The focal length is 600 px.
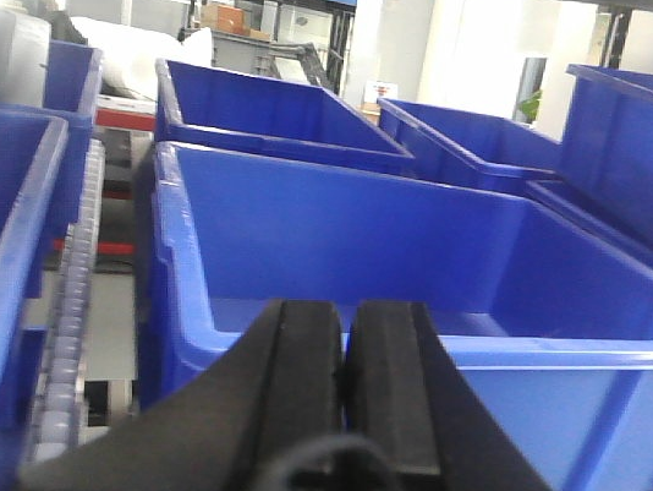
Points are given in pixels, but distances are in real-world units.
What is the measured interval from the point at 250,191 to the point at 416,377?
581 mm

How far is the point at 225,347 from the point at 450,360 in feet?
0.772

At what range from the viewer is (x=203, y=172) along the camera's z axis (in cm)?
63.1

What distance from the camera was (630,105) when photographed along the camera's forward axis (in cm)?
81.1

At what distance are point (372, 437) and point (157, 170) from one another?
0.491 metres

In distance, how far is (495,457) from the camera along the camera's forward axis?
0.074 m

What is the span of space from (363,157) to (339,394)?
2.532 ft

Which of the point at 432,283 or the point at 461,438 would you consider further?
the point at 432,283

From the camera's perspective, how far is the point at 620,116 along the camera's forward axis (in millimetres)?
827

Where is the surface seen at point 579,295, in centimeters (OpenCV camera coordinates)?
(28.5, 5.6, 68.9)

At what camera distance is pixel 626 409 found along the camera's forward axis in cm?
48.3

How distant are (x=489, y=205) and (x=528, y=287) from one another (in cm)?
11.3

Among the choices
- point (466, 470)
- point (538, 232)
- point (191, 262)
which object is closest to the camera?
point (466, 470)

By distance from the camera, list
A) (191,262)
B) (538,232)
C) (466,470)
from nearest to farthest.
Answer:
1. (466,470)
2. (191,262)
3. (538,232)

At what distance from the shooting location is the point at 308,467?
70mm

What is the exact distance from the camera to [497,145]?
53.38 inches

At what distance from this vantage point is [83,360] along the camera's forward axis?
1.809 ft

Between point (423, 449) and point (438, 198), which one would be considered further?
point (438, 198)

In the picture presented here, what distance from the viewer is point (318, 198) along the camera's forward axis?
2.258 feet

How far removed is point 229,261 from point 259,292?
2.14 inches

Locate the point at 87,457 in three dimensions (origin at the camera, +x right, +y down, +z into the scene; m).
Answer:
(-0.025, 0.022, 0.066)

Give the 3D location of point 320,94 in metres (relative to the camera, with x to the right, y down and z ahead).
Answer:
(-0.011, -0.305, 1.211)

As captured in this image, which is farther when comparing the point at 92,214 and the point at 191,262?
the point at 92,214
